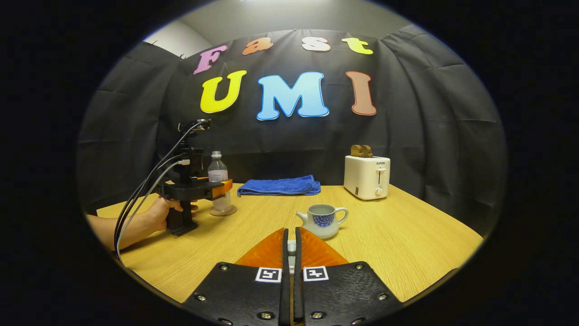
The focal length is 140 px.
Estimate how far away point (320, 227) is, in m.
0.25
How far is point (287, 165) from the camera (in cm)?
69.4
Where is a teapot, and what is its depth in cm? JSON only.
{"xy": [323, 219], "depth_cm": 24.9}
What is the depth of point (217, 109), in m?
0.65
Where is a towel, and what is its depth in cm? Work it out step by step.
Position in the image: (280, 185)
Edge pixels: (242, 186), (319, 185)
Size in the image = √((319 − 242)² + (186 − 185)²) = 77 px
Real size ≈ 33.3 cm
Depth = focal length × real size / size in the image = 140 × 33.3 / 77 = 60.5 cm
